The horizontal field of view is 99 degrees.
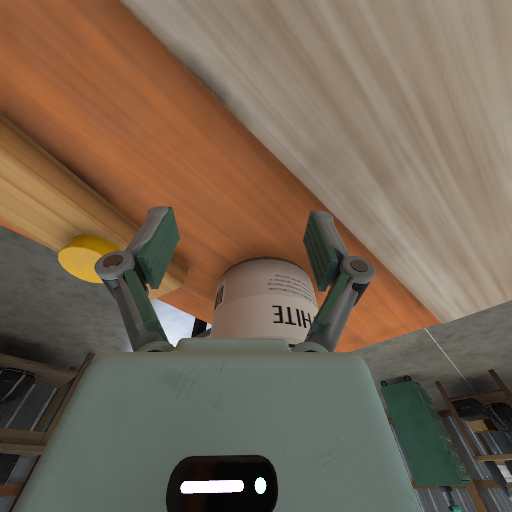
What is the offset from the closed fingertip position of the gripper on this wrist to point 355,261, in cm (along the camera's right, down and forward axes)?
(5.4, 1.9, -3.6)

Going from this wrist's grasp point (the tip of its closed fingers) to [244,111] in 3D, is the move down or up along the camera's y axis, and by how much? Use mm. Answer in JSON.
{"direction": "up", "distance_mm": 99}

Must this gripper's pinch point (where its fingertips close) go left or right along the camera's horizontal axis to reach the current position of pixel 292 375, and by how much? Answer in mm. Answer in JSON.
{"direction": "right", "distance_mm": 17}

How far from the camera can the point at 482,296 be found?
0.34 meters

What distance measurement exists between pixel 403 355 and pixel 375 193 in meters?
3.27

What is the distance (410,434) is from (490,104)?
398.1 centimetres

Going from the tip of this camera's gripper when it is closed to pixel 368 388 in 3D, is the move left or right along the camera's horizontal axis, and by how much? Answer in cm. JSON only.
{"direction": "right", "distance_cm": 3.5}

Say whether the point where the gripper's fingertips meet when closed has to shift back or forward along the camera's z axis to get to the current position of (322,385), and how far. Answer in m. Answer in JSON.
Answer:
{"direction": "back", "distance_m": 0.085}

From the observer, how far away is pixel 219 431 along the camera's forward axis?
4.3 cm

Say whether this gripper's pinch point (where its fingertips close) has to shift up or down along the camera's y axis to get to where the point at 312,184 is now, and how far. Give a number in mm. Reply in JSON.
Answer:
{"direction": "up", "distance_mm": 55}

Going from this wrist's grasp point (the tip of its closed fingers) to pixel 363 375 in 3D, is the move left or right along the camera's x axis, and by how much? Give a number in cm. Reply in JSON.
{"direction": "right", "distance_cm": 3.5}

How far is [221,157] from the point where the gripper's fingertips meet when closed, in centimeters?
13.8

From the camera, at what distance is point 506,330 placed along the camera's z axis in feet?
7.46

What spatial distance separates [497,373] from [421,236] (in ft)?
15.54

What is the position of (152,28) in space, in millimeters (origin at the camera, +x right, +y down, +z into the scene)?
(-67, -148, 141)

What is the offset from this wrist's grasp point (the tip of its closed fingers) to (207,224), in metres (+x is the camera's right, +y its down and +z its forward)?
(-0.057, -0.027, 0.159)

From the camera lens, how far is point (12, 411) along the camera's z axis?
2.56 meters

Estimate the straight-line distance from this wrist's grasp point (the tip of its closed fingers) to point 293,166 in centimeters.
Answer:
10.5

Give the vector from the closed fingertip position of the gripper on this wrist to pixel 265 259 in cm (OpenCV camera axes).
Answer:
(2.3, 2.2, 19.4)

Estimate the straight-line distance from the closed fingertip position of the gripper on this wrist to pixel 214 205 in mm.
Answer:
154
